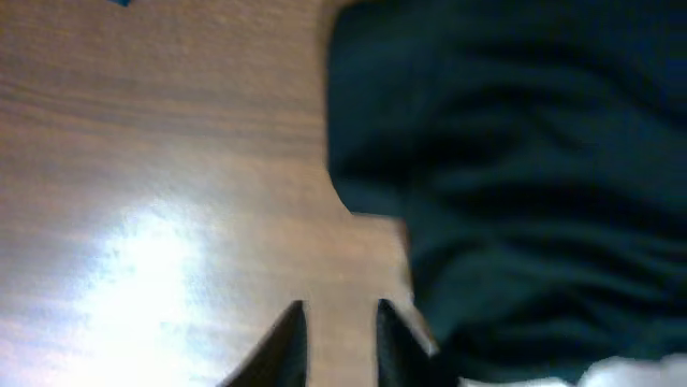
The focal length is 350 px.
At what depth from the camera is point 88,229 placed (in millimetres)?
299

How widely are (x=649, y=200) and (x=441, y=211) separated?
0.471ft

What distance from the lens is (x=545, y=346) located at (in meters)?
0.275

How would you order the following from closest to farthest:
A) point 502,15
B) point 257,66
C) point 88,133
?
point 502,15, point 257,66, point 88,133

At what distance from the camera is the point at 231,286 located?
30.5cm

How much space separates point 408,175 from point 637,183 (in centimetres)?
15.8

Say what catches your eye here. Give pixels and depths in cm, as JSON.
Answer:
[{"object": "black fabric", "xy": [515, 161], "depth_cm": 24.2}]

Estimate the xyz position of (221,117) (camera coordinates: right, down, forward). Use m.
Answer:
(-0.090, -0.056, 0.253)

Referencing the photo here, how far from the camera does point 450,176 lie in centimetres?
24.9

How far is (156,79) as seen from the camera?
24.8 cm

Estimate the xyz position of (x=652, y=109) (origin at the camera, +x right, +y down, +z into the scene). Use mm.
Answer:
(199, -55, 223)

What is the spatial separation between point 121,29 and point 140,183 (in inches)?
4.45

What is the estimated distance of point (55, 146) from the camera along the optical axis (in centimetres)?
27.5

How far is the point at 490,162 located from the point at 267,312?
0.223 m

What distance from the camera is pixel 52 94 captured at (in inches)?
10.25

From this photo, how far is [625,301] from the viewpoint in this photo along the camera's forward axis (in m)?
0.262

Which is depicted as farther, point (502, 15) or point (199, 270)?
point (199, 270)

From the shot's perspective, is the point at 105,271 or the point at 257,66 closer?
the point at 257,66
